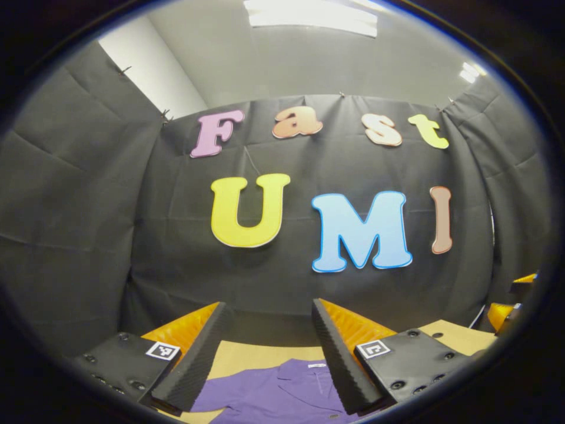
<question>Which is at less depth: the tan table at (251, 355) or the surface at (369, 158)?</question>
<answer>the tan table at (251, 355)</answer>
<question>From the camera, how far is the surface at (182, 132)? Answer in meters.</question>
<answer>1.037 m</answer>
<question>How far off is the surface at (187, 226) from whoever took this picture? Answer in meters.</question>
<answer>0.784 m</answer>
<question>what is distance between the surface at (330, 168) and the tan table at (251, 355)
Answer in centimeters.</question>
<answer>88.6 cm</answer>
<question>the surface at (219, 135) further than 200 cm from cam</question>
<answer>no</answer>
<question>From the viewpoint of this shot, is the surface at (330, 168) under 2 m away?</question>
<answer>yes</answer>
